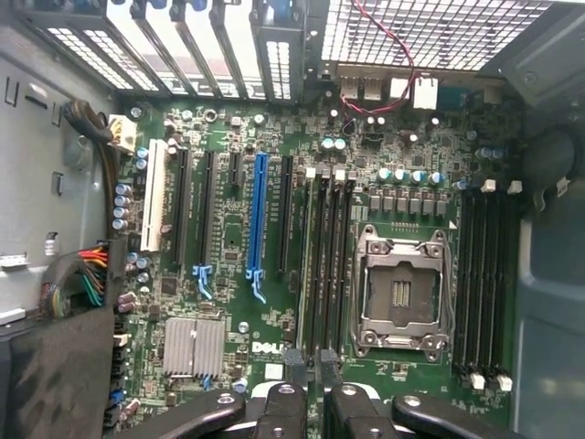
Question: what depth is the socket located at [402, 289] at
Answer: 11.1 inches

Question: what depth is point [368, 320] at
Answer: 10.9 inches

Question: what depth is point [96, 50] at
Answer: 8.6 inches

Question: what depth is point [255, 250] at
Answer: 11.0 inches

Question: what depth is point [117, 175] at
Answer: 11.3 inches

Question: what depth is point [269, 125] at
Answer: 11.4 inches

